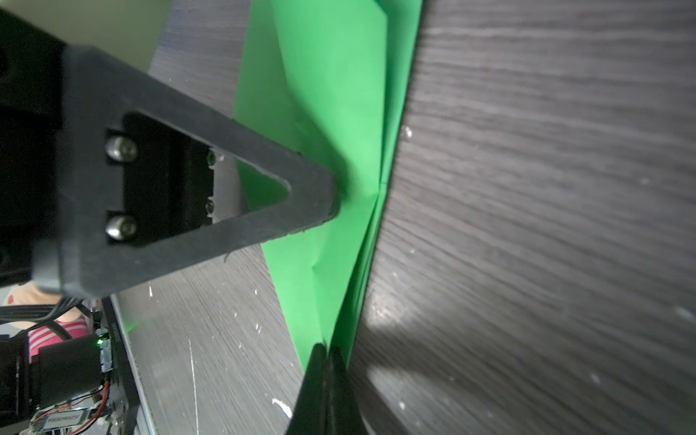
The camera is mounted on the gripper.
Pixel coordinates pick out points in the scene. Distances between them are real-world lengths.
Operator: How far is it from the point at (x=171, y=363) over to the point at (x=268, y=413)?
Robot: Around 136 millimeters, point to point.
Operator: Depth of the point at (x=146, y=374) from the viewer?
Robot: Close to 252 millimeters.
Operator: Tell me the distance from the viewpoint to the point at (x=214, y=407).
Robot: Roughly 158 millimeters from the viewpoint.
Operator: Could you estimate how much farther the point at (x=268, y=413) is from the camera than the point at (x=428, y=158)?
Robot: About 51 millimeters further away.
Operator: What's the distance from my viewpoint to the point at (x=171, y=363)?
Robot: Estimated at 207 millimeters.
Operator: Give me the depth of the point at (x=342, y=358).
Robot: About 84 millimeters.
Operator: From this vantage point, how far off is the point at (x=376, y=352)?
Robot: Estimated at 85 millimeters.
